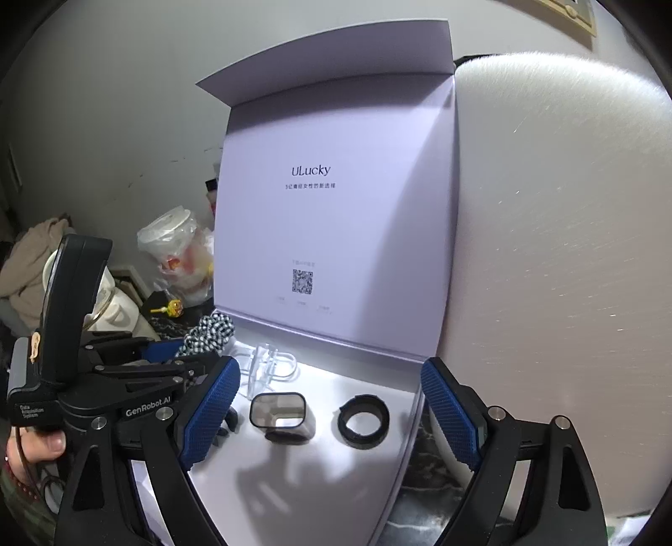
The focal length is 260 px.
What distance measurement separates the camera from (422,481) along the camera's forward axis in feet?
0.50

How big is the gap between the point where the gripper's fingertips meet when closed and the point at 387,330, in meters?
0.07

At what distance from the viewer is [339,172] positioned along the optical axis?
0.18 meters

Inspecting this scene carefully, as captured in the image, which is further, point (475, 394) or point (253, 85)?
point (253, 85)

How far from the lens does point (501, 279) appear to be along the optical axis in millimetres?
95

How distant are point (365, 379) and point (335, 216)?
0.15 metres

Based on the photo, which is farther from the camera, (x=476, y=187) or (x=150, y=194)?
(x=150, y=194)

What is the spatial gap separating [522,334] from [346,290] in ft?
0.42

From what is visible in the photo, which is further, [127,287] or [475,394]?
[127,287]

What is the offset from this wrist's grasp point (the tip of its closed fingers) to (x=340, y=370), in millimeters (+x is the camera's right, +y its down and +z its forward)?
(7, 41, 103)

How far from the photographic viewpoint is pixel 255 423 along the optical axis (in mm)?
172

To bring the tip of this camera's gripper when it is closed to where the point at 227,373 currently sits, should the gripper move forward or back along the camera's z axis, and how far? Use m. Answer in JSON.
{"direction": "back", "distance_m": 0.032}

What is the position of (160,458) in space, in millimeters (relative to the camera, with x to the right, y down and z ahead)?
(-46, 46, 47)

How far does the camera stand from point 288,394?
0.19 meters

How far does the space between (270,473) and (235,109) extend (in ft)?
1.15

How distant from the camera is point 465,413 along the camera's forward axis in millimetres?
71

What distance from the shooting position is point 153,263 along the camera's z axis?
31.0cm

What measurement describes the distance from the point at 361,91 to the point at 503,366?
210 mm

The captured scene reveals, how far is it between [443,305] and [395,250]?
0.05 meters

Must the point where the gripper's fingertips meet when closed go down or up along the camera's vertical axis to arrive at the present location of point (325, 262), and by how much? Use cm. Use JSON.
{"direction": "up", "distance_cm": 5.5}

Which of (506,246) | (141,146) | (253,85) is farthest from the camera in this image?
(141,146)

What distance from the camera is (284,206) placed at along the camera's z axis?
0.20m

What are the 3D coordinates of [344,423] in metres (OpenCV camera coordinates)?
(0.010, 0.106, 0.181)

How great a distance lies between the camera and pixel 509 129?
64mm

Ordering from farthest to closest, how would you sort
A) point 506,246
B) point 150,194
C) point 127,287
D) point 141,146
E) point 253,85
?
point 127,287 > point 150,194 > point 141,146 > point 253,85 > point 506,246

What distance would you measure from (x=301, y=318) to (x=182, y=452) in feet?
0.53

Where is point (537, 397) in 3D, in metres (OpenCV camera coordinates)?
(0.090, 0.048, 0.078)
